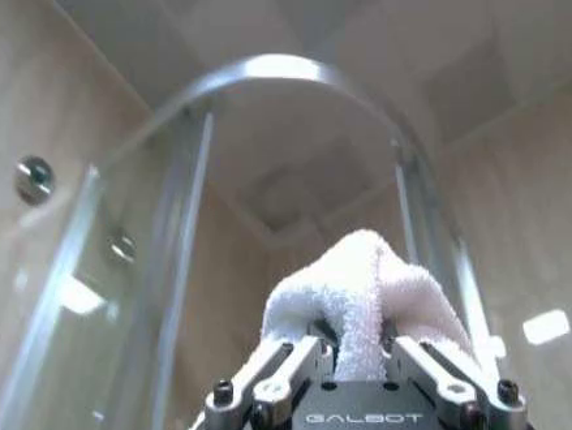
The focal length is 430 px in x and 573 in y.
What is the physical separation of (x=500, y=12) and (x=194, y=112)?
1.016 metres

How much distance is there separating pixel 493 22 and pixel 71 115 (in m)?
1.362

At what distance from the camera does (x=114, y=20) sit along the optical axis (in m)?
1.416

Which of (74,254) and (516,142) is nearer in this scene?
(74,254)

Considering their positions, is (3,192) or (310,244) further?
(310,244)

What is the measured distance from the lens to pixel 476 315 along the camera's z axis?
4.113ft

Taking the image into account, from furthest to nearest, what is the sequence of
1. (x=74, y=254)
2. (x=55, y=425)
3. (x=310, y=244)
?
(x=310, y=244)
(x=74, y=254)
(x=55, y=425)

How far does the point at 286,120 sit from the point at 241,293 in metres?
0.563

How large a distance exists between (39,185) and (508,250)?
1.381 metres

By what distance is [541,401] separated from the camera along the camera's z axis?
108.9cm

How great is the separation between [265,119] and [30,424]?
38.51 inches

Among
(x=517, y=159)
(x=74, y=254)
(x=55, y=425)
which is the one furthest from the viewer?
(x=517, y=159)

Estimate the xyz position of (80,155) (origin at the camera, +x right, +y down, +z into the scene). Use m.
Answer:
(-0.602, -0.134, 1.307)

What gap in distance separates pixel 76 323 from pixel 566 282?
135.2cm

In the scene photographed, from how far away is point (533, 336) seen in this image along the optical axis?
1.167 meters

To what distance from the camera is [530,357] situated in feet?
3.774

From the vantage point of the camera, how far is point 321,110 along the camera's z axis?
1556 mm

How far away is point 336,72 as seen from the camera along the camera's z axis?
108.4cm

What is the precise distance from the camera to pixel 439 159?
5.414ft

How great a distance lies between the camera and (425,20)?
1352 mm

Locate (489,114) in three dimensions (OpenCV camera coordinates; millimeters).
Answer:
(777, -291, 1537)

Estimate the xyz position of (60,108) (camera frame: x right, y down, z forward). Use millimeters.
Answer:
(-657, -236, 1302)

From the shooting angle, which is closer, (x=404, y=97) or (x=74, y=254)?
(x=74, y=254)
